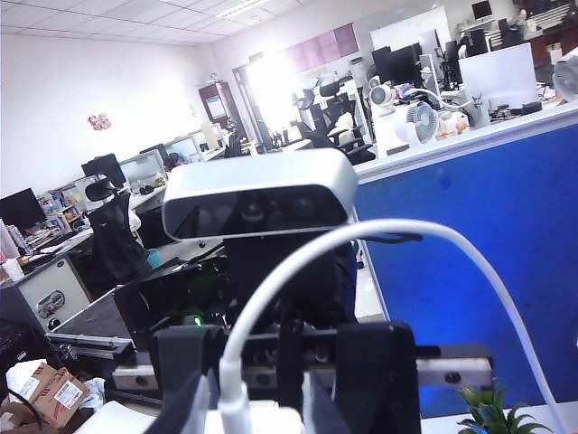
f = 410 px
Give the depth of the spot at pixel x=252, y=221 relative to the camera. Use a full sentence.
From the look of it, the spot at pixel x=252, y=221 is 0.16 m from the camera.
Give the depth of the spot at pixel x=394, y=284 relative to the camera. Use a full sentence.
From the look of it, the spot at pixel x=394, y=284 is 0.63 m from the camera.
Give the depth of the spot at pixel x=149, y=100 relative to the camera. Use a full sentence.
From the look of it, the spot at pixel x=149, y=100 is 5.41 m from the camera.
Give the depth of the spot at pixel x=478, y=123 relative to the camera. Use a full sentence.
From the look of it, the spot at pixel x=478, y=123 is 2.31 m from the camera.
Give the depth of the spot at pixel x=65, y=269 relative to the camera. Use a full sentence.
From the look of it, the spot at pixel x=65, y=269 is 2.64 m from the camera.
Give the depth of the spot at pixel x=491, y=76 relative to the camera. Use a full sentence.
From the look of it, the spot at pixel x=491, y=76 is 2.28 m from the camera.
Estimate the camera's range to the spot at pixel x=107, y=268. Use a full sentence.
The picture puts the spot at pixel x=107, y=268 at a depth of 2.96 m.
How far apart, point to point, are the spot at pixel x=107, y=268 and the spot at pixel x=394, y=284? Reply in plain English.
Straight-line distance, the spot at pixel x=107, y=268 to the spot at pixel x=394, y=284: 2.79 m.
